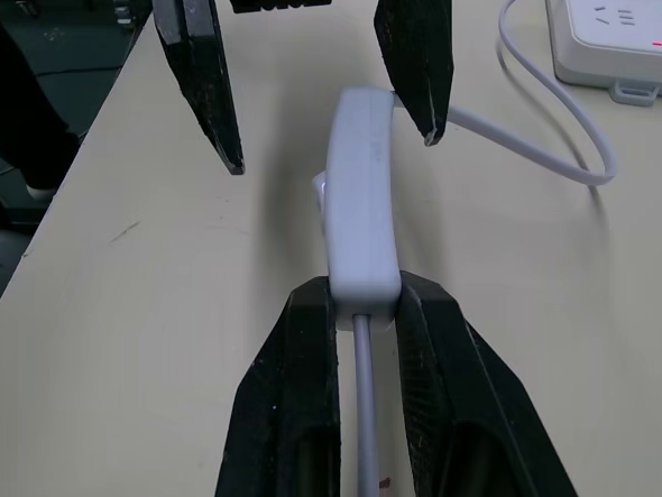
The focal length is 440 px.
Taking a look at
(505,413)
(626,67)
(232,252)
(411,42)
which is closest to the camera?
(505,413)

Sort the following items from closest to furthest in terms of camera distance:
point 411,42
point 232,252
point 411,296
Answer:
point 411,296 → point 411,42 → point 232,252

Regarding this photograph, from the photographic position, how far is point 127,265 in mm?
193

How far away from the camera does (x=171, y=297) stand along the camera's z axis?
7.27 inches

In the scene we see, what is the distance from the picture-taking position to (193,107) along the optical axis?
0.105 metres

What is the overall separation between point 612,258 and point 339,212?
16.9 cm

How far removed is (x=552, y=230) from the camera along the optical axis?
21.2 cm

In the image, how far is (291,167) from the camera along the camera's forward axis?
22.5cm

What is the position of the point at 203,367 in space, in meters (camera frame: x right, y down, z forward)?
(-0.049, 0.046, 0.169)

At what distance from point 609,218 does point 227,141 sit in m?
0.195

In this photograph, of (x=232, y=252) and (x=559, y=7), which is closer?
(x=232, y=252)

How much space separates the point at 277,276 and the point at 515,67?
0.203 metres

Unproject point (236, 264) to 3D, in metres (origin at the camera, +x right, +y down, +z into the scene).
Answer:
(-0.042, 0.007, 0.195)

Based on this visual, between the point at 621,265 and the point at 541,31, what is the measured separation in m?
0.179

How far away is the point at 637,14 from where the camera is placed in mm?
270

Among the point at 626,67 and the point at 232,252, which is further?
the point at 626,67

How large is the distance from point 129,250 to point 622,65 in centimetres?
28.5

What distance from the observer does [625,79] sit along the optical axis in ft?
0.860

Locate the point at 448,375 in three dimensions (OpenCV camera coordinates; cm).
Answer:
(1.7, 1.8, 6.5)

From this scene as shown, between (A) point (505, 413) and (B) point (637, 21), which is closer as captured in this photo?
(A) point (505, 413)

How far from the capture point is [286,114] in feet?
0.807

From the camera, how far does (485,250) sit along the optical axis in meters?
0.204

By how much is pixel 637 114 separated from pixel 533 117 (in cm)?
6.4
